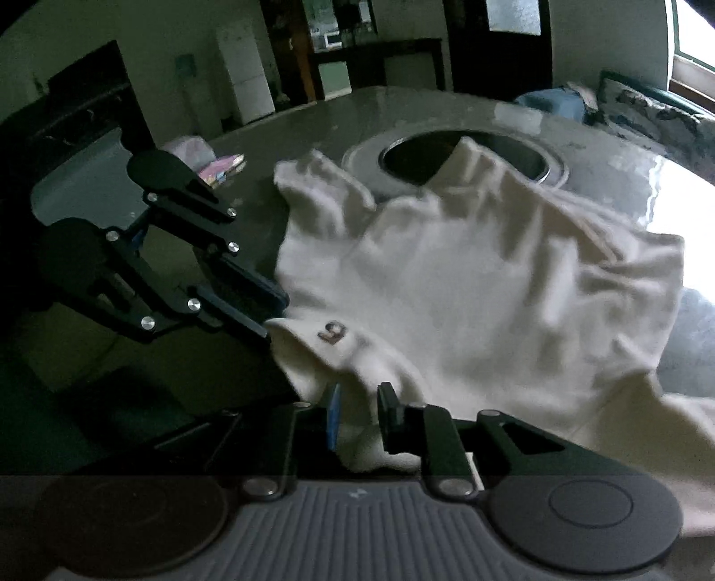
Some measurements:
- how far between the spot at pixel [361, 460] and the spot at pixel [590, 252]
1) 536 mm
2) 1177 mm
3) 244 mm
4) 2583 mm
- 3)
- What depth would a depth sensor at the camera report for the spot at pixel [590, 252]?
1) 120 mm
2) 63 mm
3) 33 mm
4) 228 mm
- 4)
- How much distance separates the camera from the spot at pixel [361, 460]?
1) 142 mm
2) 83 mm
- 1)
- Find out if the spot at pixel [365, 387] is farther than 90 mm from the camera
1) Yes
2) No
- 1)
